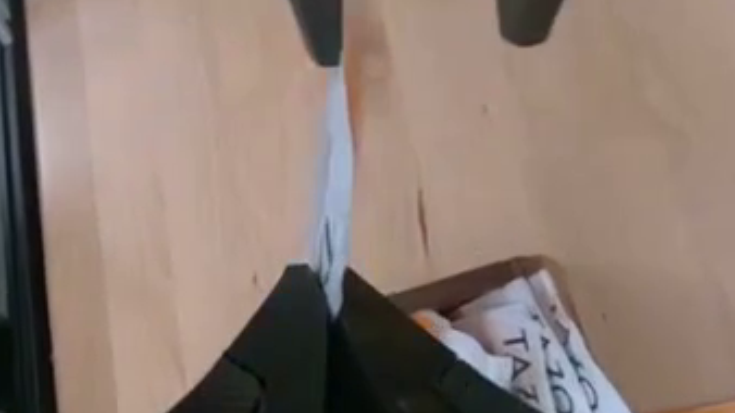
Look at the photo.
The camera sees the spot at pixel (x=470, y=292) at a depth of 239 millimetres.
The camera is separated from the spot at pixel (x=564, y=107) by 306 millimetres.
Of the spot at pixel (x=177, y=185) and the spot at pixel (x=490, y=66), the one nearer the lens is the spot at pixel (x=490, y=66).
Of the spot at pixel (x=185, y=161) and the spot at pixel (x=470, y=246), the one in front from the camera's view is the spot at pixel (x=470, y=246).
From the viewpoint of this photo, the spot at pixel (x=418, y=124) is 328 millimetres away.
